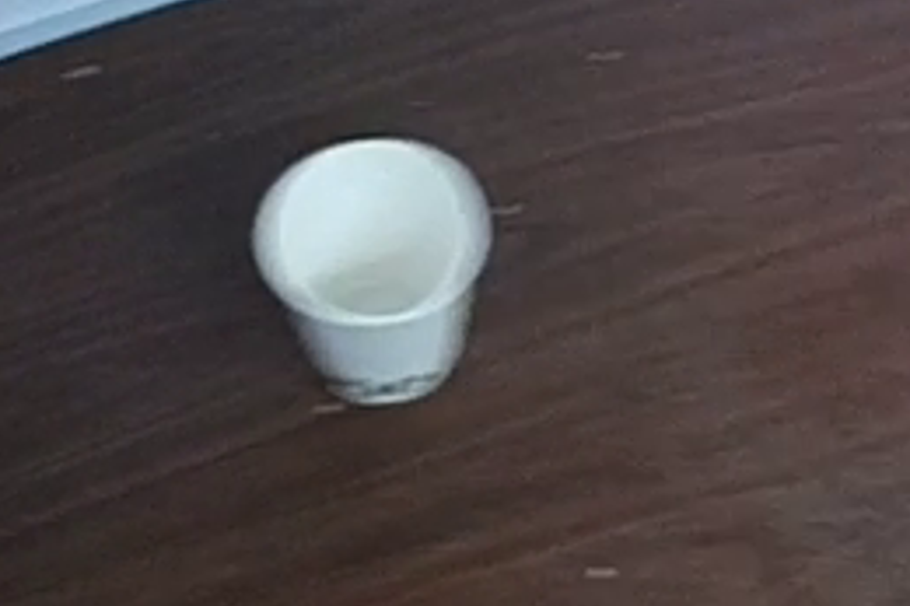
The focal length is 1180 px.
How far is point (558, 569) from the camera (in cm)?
52.7
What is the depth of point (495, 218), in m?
0.617
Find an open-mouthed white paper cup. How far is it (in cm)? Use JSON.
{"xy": [376, 225], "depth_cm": 53.8}
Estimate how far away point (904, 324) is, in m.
0.594
